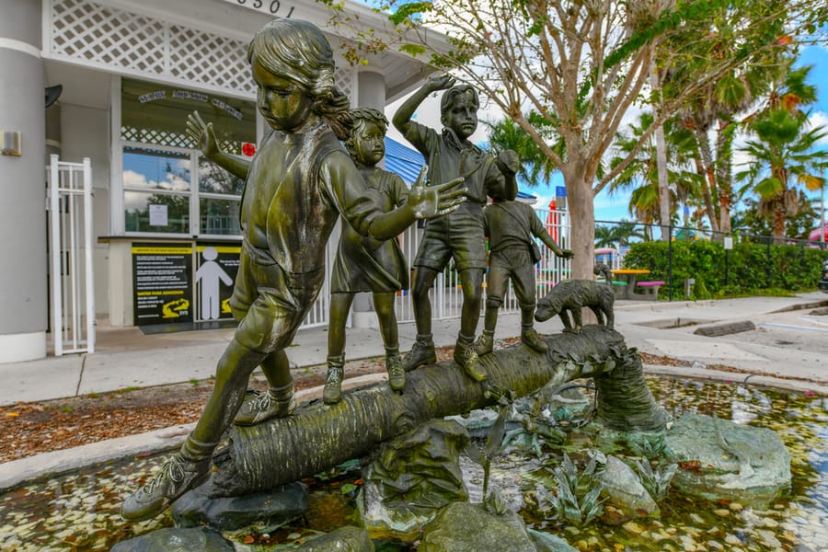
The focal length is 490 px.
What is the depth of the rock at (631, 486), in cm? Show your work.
Endpoints: (608, 455), (655, 516)
True span ~ 33.0 cm
Span in pixels = sqrt((655 - 608)**2 + (516 - 455)**2) = 77 px
Distance = focal length * true span / span in pixels = 490 * 33.0 / 77 = 210.0 cm
